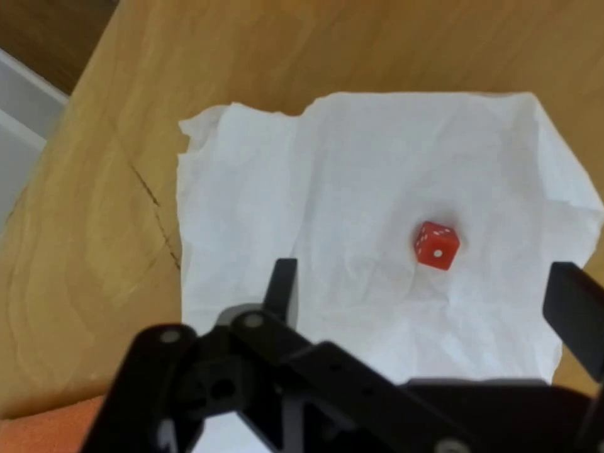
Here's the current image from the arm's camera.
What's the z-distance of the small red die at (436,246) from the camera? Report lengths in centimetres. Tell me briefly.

About 20.1 cm from the camera.

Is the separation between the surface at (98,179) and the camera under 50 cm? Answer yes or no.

yes

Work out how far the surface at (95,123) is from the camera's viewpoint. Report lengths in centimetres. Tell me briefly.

Close to 20.8 cm.

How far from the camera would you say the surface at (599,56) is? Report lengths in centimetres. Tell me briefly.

Maybe 17.6 cm.

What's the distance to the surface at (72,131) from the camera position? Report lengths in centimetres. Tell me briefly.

That's 21.0 cm.

